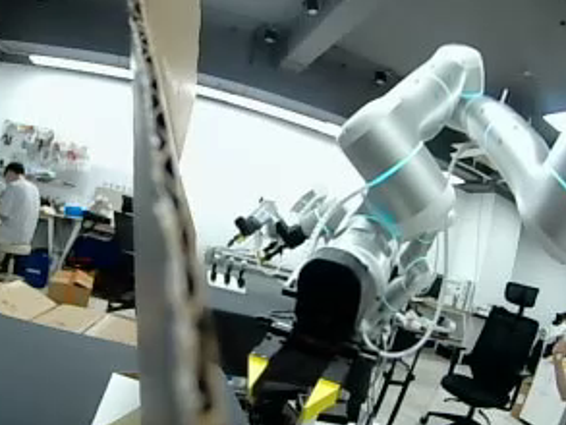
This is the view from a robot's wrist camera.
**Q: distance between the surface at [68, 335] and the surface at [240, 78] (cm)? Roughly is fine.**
Around 436 centimeters.

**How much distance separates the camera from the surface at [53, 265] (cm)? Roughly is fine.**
It's about 382 centimeters away.

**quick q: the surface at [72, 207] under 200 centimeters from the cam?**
no

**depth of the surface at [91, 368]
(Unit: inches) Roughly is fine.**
Approximately 19 inches.

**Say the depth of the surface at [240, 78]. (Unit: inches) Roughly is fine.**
Looks like 180 inches.

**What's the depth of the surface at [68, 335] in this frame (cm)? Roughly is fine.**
Roughly 59 centimeters from the viewpoint.

